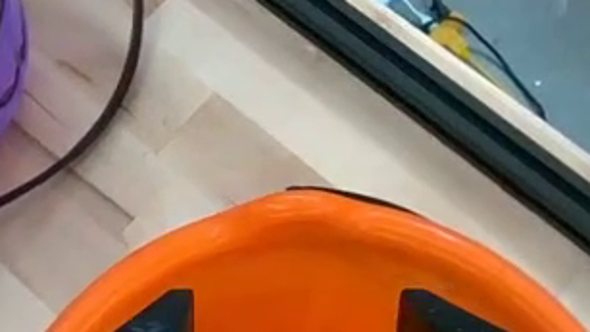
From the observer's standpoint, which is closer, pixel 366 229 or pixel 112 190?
pixel 366 229

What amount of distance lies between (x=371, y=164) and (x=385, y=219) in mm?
148

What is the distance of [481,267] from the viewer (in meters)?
0.16

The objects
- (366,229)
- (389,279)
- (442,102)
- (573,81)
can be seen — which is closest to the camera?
(366,229)

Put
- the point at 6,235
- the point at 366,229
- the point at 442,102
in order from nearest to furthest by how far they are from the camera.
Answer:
the point at 366,229
the point at 6,235
the point at 442,102

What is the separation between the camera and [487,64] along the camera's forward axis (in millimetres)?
1294

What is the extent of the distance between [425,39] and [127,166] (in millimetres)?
166

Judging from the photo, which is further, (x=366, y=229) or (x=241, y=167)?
(x=241, y=167)

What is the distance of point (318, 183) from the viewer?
305mm

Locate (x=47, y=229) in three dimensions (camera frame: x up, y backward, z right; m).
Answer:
(-0.030, -0.288, -0.118)

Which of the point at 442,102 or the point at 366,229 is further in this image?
the point at 442,102

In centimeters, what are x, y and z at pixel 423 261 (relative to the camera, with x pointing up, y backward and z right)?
(-2.6, -16.7, 3.4)

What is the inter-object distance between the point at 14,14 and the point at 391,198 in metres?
0.19

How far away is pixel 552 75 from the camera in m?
1.30

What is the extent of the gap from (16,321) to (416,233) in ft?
0.66

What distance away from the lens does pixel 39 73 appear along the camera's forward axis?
0.31 meters

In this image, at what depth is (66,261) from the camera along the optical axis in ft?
0.93

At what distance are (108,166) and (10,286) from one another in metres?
0.07

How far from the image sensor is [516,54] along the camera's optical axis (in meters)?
1.31

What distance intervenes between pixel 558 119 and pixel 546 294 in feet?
3.92

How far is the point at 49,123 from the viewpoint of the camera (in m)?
0.30

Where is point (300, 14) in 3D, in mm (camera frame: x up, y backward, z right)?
(75, -320, 2)

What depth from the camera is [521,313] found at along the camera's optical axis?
16.2cm
